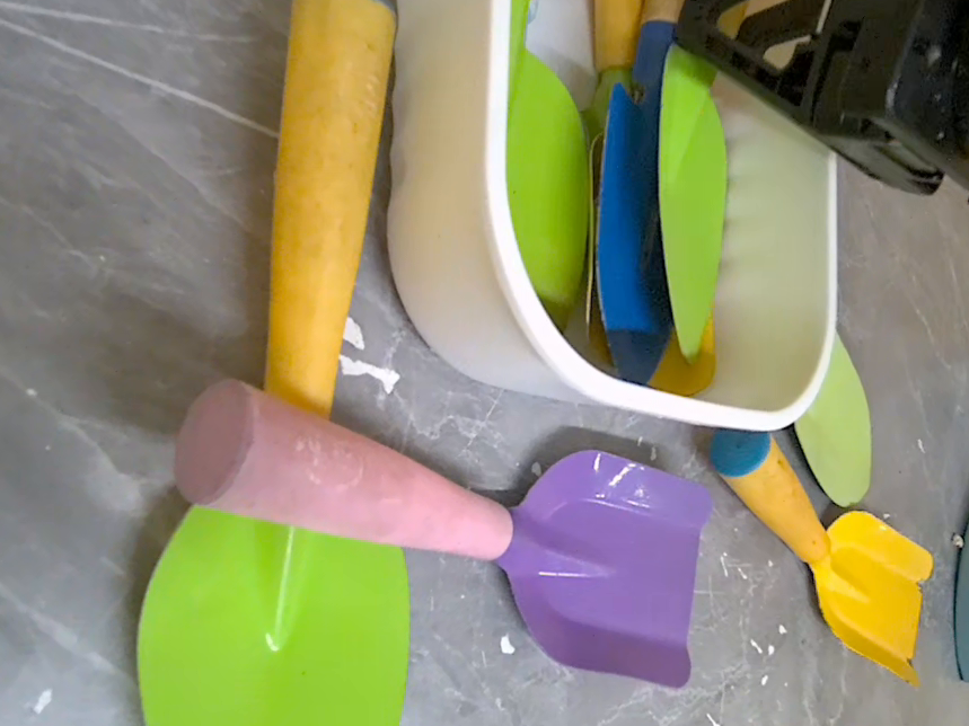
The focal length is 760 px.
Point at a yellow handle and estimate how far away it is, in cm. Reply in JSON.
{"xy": [341, 23], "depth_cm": 17.7}
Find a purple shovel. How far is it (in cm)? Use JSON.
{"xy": [596, 548], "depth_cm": 27.3}
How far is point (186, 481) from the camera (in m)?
0.160
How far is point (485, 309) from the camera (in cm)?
18.7
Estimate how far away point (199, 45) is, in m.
0.192
